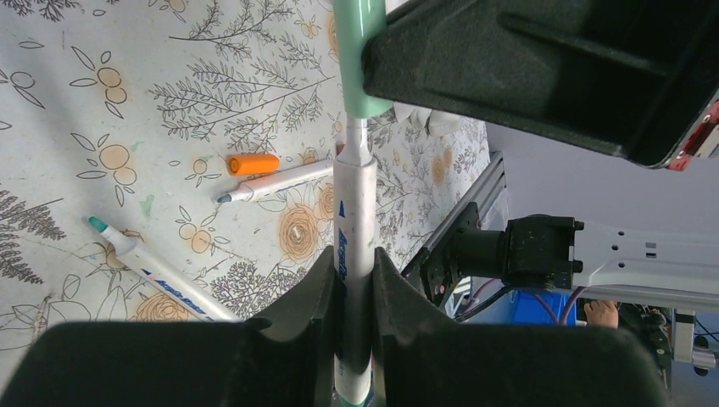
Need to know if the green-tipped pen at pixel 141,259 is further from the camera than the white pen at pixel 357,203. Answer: yes
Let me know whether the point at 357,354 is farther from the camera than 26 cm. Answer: no
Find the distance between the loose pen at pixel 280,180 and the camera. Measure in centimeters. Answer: 24.0 cm
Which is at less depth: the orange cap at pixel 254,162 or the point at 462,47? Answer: the point at 462,47
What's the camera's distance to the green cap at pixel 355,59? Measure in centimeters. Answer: 8.5 cm
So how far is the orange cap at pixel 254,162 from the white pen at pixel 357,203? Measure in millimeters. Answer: 141 mm
